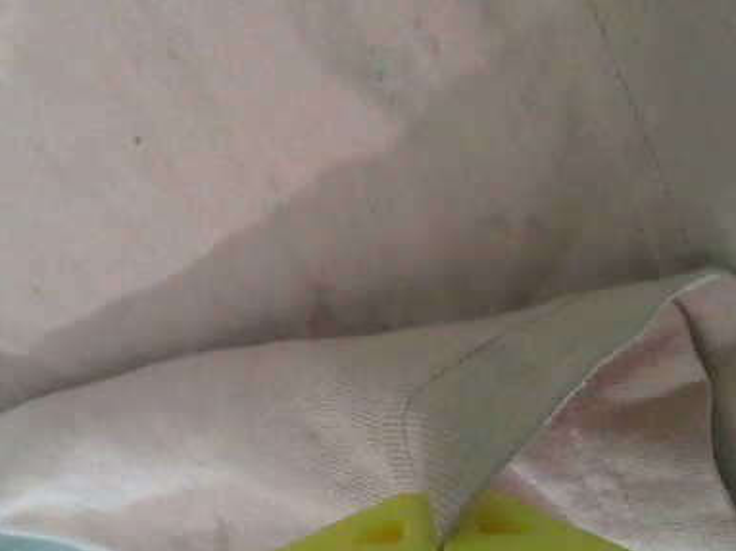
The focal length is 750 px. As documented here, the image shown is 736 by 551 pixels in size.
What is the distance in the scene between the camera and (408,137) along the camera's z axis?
137 millimetres

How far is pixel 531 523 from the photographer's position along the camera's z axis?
8.1 centimetres

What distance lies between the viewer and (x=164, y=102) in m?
0.174

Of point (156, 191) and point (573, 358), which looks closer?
point (573, 358)

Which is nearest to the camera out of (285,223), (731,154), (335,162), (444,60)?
(731,154)

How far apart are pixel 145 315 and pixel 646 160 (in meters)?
0.172

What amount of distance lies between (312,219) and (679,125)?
8.4cm

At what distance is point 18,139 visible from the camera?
0.737 feet

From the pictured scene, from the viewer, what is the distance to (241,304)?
20.3 centimetres

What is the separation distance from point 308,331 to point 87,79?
0.082 metres

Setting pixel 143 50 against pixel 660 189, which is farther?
pixel 143 50

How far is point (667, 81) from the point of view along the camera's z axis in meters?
0.102

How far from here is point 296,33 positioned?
0.456ft

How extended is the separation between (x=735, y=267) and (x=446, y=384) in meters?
0.049

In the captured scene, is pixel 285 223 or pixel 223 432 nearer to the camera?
pixel 285 223

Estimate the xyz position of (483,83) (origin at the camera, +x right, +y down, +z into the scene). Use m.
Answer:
(0.019, -0.032, 0.121)

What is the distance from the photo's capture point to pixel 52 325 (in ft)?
0.938

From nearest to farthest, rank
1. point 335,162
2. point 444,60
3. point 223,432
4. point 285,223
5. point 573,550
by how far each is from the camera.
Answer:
point 573,550 → point 444,60 → point 335,162 → point 285,223 → point 223,432

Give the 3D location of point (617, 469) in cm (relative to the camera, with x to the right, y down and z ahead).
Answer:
(4.6, 3.5, 13.5)

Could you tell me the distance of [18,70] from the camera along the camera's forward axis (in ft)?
0.667

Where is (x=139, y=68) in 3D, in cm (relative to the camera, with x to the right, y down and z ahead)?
(-5.2, -4.7, 17.3)

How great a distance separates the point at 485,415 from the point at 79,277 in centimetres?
18.9

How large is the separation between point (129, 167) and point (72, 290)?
8.0 centimetres
